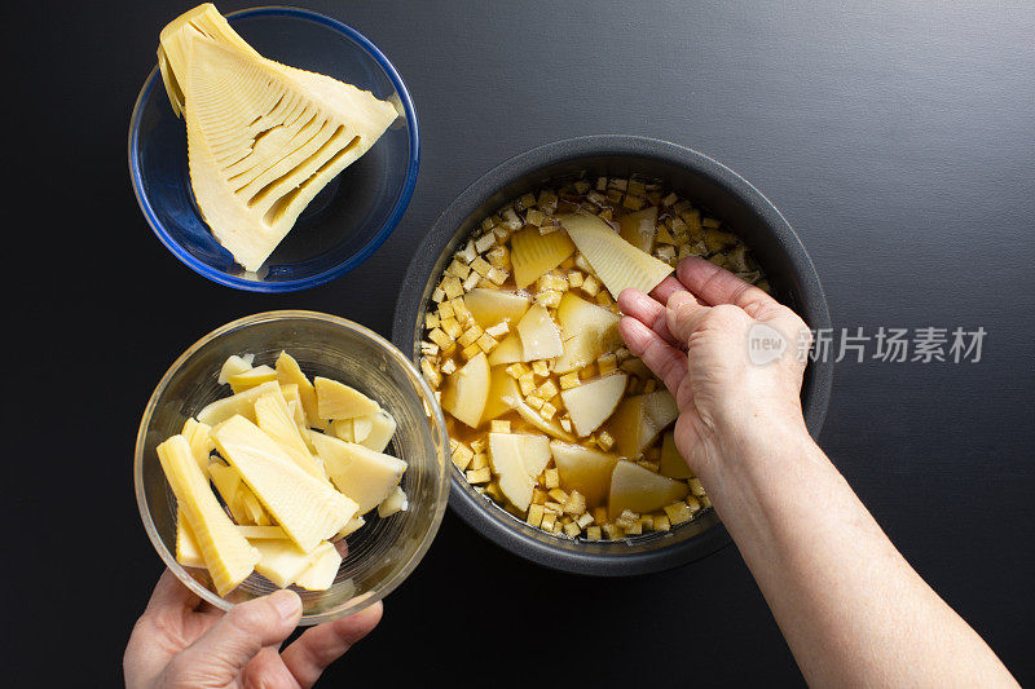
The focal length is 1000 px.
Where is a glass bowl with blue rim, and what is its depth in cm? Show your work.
Pixel: (331, 211)
Opposite edges: (155, 232), (409, 95)
Size in the image = sqrt((409 - 155)^2 + (232 - 95)^2) = 289 px
True size: about 16.1 cm
Distance = focal length * true size / size in the image = 1000 * 16.1 / 289 = 55.7 cm
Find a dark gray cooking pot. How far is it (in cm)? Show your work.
Pixel: (691, 186)
Opposite edges: (575, 570), (648, 140)
Size in the image = sqrt((648 - 575)^2 + (570 - 140)^2) = 436 px
True size: about 22.6 cm
Distance = focal length * true size / size in the image = 1000 * 22.6 / 436 = 51.8 cm
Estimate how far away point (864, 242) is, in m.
0.613
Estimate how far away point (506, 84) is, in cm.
60.1
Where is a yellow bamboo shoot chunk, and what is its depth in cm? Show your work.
Pixel: (206, 517)
Opposite edges: (167, 440), (239, 583)
Size in the image = sqrt((239 - 167)^2 + (583 - 440)^2) = 160 px
True size: about 7.2 cm
Distance = focal length * true size / size in the image = 1000 * 7.2 / 160 = 45.0 cm
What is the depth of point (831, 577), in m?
0.450
